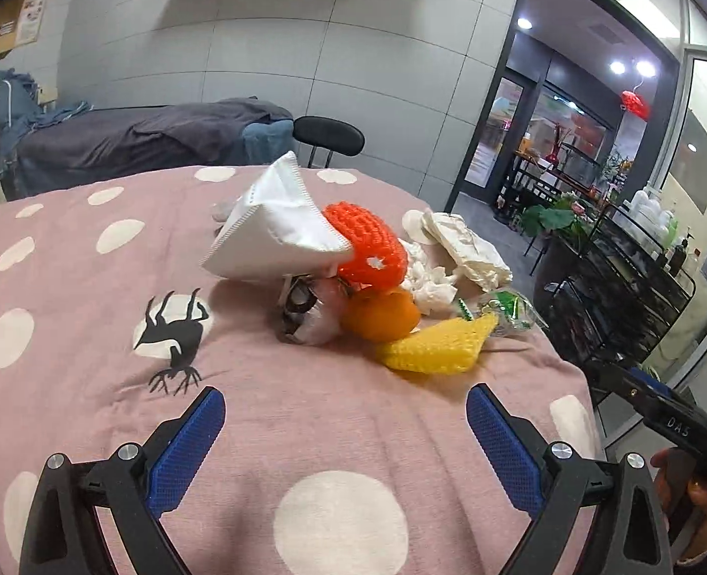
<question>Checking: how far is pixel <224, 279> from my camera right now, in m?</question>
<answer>0.255 meters</answer>
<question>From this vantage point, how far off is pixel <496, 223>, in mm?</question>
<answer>3575 millimeters</answer>
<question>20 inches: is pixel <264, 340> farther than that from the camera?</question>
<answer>No</answer>
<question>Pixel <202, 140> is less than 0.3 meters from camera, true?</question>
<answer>No</answer>
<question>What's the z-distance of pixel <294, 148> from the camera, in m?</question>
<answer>1.236 meters</answer>
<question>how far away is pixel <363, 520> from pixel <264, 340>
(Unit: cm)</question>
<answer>14.5 centimeters</answer>
